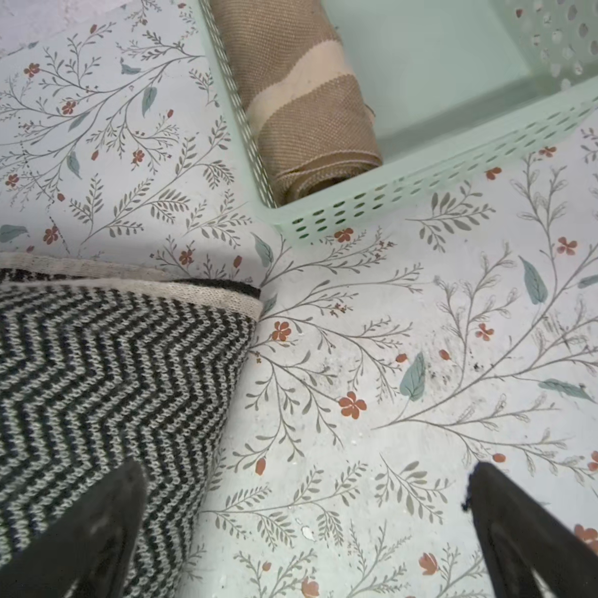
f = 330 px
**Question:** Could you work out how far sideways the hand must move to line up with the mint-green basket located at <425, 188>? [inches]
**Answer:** It comes to 3.4 in right.

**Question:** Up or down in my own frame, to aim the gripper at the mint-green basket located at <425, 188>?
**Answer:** In the end effector's frame, pointing straight at the mint-green basket located at <425, 188> requires the gripper to move up.

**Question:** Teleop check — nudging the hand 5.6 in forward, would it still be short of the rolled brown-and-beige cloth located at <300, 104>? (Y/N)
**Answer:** Y

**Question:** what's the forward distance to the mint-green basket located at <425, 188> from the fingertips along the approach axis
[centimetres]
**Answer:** The mint-green basket located at <425, 188> is 19.8 cm ahead.

